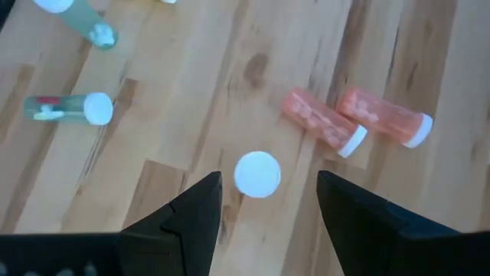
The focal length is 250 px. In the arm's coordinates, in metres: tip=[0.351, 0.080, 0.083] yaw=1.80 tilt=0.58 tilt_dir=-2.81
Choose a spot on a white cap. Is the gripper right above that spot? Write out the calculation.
White cap: pixel (257, 169)
Going straight down, the gripper lands at: (272, 183)
Error right in the picture ≈ -0.009 m
Error up in the picture ≈ 0.007 m
Picture right, in the arm's axes = (cos(yaw), sin(yaw)) = (cos(1.80), sin(1.80)) = (-0.227, 0.974)
Picture up, in the arm's axes = (-sin(yaw), cos(yaw)) = (-0.974, -0.227)
Move = error right · picture right + error up · picture up = -0.009 · (-0.227, 0.974) + 0.007 · (-0.974, -0.227) = (-0.005, -0.010) m
New position = tip + move = (0.351, 0.080) + (-0.005, -0.010) = (0.346, 0.070) m
Distance to move = √((-0.005)² + (-0.010)²) = 0.011 m
Lined up (within 0.02 m)? 0.011 < 0.02, so yes
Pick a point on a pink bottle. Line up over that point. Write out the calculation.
Pink bottle: pixel (342, 133)
Going straight down, the gripper lands at: (272, 183)
Error right in the picture ≈ 0.055 m
Error up in the picture ≈ 0.039 m
Picture right, in the arm's axes = (cos(yaw), sin(yaw)) = (cos(1.80), sin(1.80)) = (-0.227, 0.974)
Picture up, in the arm's axes = (-sin(yaw), cos(yaw)) = (-0.974, -0.227)
Move = error right · picture right + error up · picture up = 0.055 · (-0.227, 0.974) + 0.039 · (-0.974, -0.227) = (-0.050, 0.045) m
New position = tip + move = (0.351, 0.080) + (-0.050, 0.045) = (0.301, 0.125) m
Distance to move = √((-0.050)² + 0.045²) = 0.067 m
Lined up before the move (within 0.02 m)? 0.067 ≥ 0.02, so no
